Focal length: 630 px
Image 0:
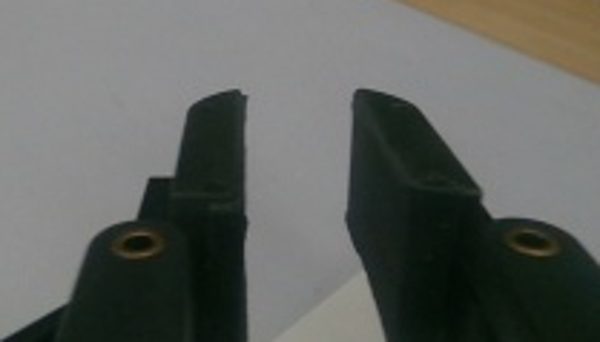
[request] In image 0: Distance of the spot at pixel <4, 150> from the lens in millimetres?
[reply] About 235 mm.
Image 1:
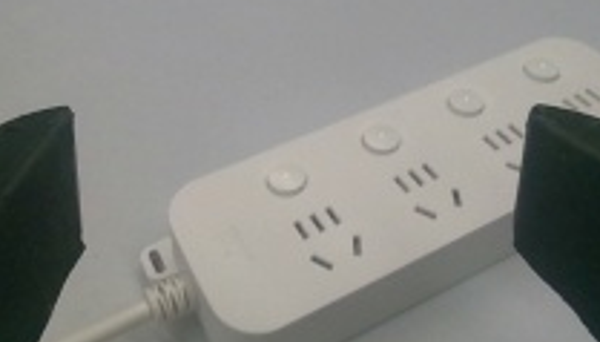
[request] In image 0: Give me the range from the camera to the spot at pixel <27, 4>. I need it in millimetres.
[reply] About 290 mm.
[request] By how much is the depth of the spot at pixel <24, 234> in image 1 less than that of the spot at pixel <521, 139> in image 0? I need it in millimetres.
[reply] 187 mm.
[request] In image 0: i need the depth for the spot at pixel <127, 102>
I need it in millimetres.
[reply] About 256 mm.
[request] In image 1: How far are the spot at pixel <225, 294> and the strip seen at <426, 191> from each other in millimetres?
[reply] About 79 mm.
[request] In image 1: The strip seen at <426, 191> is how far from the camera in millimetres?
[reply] About 225 mm.
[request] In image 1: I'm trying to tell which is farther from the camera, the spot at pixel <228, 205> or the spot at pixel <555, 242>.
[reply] The spot at pixel <228, 205>.
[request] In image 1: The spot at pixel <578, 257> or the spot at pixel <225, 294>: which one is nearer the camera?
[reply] The spot at pixel <578, 257>.
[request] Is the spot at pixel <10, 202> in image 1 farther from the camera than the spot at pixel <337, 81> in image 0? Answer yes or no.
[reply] No.
